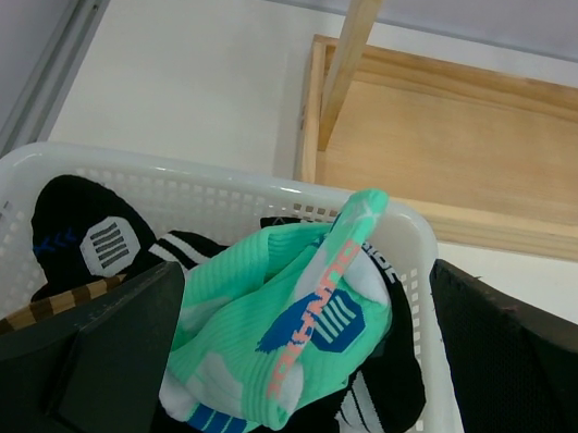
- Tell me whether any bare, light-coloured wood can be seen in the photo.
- Yes, near the top right.
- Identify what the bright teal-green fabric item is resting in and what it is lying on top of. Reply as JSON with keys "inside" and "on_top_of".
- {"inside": "white plastic basket", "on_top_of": "black fabric items"}
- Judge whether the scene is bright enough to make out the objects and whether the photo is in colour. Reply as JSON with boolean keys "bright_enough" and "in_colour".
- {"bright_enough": true, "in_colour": true}
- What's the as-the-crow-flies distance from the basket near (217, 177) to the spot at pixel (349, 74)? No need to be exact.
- 6 inches
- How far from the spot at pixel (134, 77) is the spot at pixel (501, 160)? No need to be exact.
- 18 inches
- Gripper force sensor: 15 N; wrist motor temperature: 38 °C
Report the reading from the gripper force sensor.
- The gripper force sensor reads 15 N.
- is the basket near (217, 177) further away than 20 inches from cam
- No
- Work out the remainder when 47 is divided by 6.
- The remainder is 5.
